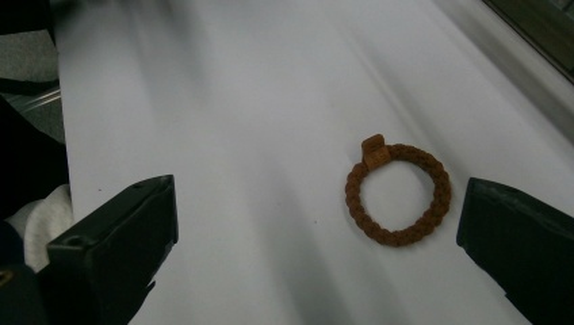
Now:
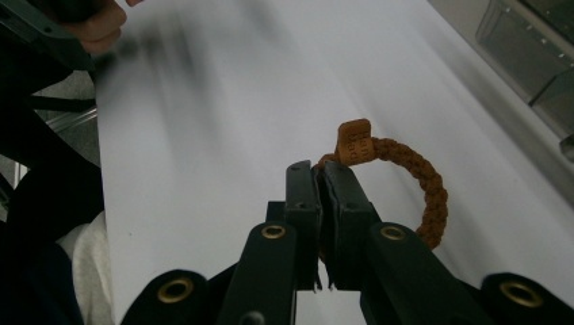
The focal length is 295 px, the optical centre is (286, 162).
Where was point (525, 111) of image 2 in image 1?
[531, 59]
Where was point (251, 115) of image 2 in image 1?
[241, 63]
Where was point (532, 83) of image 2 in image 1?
[540, 28]
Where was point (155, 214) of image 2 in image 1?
[130, 168]
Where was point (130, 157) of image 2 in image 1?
[100, 108]
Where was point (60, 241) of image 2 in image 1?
[9, 219]
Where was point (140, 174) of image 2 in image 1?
[111, 125]
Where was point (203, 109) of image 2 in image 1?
[187, 56]
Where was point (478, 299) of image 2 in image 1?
on the gripper
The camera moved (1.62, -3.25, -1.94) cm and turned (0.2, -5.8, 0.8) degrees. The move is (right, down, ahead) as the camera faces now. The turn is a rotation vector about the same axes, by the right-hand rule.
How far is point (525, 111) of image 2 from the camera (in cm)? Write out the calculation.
In image 1: (531, 59)
Lens distortion: small
With the camera's turn undone = (531, 59) rotated by (-0.2, 5.8, -0.8) degrees = (584, 46)
Parallax in y = 46 − 111 = -65 px
Pixels from centre = 46 − 162 = -116 px
Depth = (focal length × move down − pixels from centre × move ahead) ÷ parallax = (295 × (-3.25) − (-116) × (-1.94)) ÷ (-65) = (-958.75 − 225.04) ÷ (-65) = -1183.79 ÷ (-65) = 18.2 cm
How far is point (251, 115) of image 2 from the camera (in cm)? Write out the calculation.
In image 1: (241, 63)
Lens distortion: small
With the camera's turn undone = (241, 63) rotated by (-0.2, 5.8, -0.8) degrees = (270, 66)
Parallax in y = 66 − 115 = -49 px
Pixels from centre = 66 − 162 = -96 px
Depth = (focal length × move down − pixels from centre × move ahead) ÷ parallax = (295 × (-3.25) − (-96) × (-1.94)) ÷ (-49) = (-958.75 − 186.24) ÷ (-49) = -1144.99 ÷ (-49) = 23.4 cm
